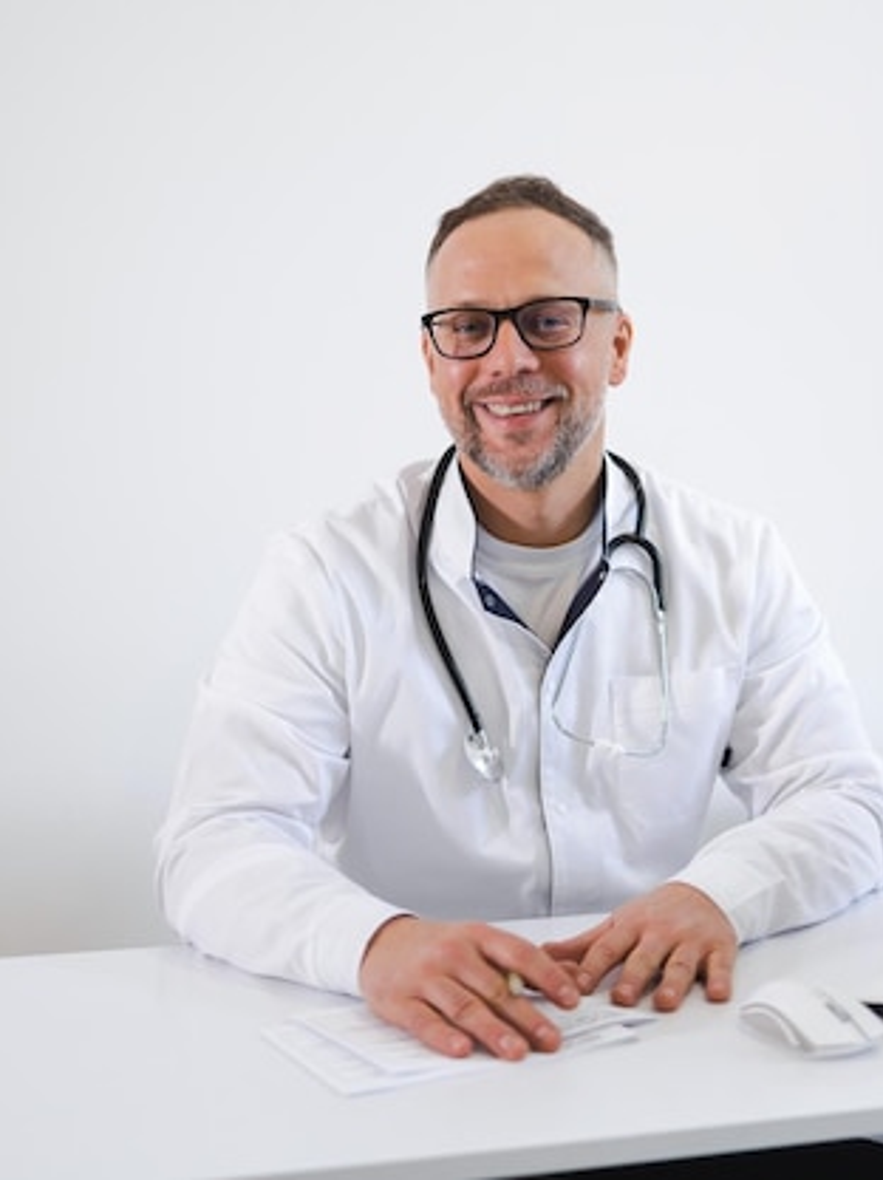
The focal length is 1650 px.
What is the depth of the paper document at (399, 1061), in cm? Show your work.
Endpoints: (265, 1033), (648, 1026)
Real span ≈ 28.7 cm
Span in the image = √((648 - 265)² + (1033 - 1026)²) = 383 px
Depth = focal length × real span / span in the image = 1650 × 28.7 / 383 = 123.6 cm
